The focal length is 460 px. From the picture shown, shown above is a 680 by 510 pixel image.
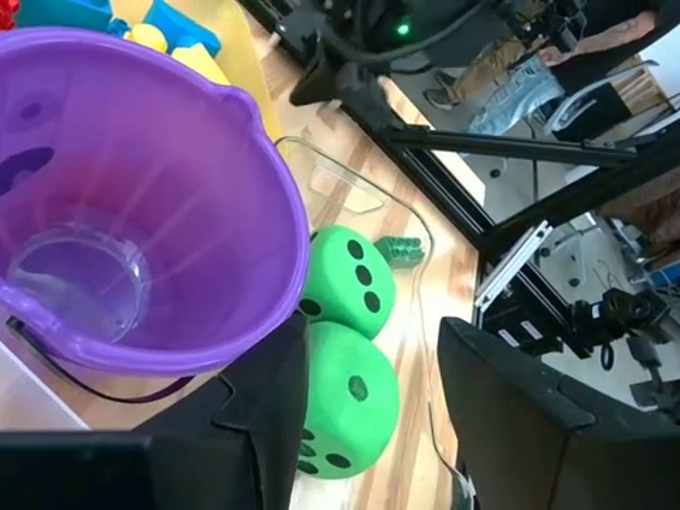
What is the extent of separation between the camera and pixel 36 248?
27.4cm

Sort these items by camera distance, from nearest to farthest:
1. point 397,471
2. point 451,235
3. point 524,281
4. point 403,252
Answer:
point 397,471 < point 403,252 < point 451,235 < point 524,281

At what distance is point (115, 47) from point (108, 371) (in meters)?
0.16

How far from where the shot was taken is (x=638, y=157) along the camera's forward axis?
55.0 centimetres

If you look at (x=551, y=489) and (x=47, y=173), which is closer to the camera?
(x=551, y=489)

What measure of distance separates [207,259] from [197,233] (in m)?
0.02

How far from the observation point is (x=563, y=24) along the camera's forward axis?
1.74 metres

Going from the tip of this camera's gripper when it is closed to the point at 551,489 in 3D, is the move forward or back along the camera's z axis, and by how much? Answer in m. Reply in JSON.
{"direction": "back", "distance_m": 0.048}

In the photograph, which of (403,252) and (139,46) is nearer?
(139,46)

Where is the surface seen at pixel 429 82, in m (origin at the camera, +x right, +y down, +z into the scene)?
(0.622, -1.190, 3.183)

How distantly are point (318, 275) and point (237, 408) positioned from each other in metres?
0.27

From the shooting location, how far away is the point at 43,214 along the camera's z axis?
0.27 m

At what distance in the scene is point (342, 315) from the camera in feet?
1.08

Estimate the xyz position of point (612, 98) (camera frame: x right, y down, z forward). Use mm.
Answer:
(2819, -1618, 4737)

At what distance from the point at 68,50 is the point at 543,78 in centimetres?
250.7

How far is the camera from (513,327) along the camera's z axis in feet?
2.52

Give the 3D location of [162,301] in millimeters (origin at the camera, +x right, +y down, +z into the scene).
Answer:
(-118, 31, 304)

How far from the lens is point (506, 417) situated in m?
0.07

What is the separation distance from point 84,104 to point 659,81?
5315mm

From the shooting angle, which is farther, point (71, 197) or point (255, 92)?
point (255, 92)

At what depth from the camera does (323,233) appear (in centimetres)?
35.5

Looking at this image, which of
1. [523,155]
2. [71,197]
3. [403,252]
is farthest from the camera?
[523,155]

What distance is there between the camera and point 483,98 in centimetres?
311.7

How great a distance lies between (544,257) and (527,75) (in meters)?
1.39

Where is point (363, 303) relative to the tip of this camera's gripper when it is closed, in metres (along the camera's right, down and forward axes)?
(0.008, 0.016, 0.230)

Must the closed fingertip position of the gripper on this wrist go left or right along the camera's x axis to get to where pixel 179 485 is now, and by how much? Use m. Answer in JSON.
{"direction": "left", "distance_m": 0.023}

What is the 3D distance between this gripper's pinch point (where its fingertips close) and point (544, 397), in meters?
0.05
